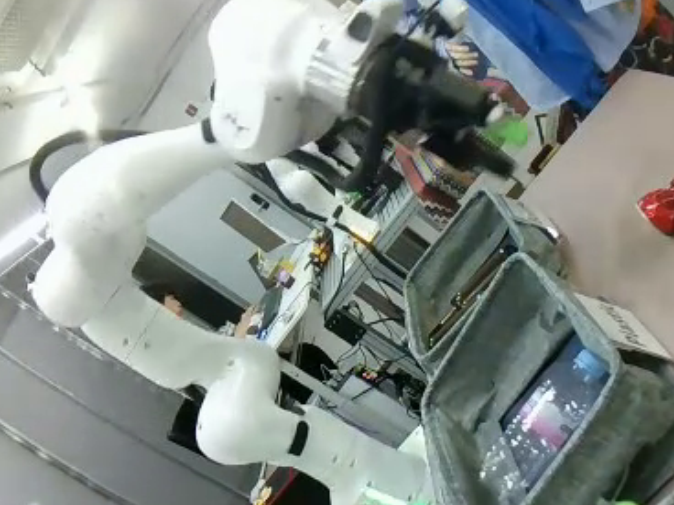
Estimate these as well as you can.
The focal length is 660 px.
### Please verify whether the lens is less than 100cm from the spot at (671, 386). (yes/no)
Yes

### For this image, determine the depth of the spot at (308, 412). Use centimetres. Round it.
108

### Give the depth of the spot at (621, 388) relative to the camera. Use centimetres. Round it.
44

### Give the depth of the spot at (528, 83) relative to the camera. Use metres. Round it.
1.19

